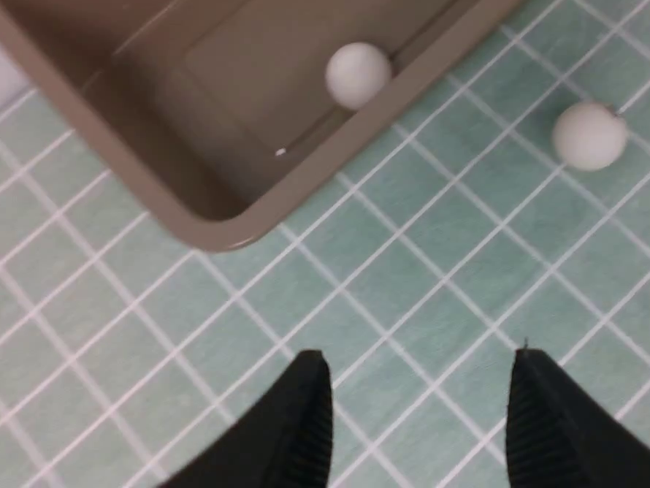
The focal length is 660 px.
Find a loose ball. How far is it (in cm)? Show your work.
Position in the image: (589, 135)
Edges: (563, 111), (614, 161)
Size in pixels = √((614 − 563)² + (161 − 111)²) = 71 px
Physical size ≈ 3.9 cm
Depth = focal length × physical size ÷ size in pixels = 660 × 3.9 ÷ 71 = 36.3 cm
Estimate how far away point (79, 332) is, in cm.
38.8
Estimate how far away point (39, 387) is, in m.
0.382
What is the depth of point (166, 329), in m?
0.385
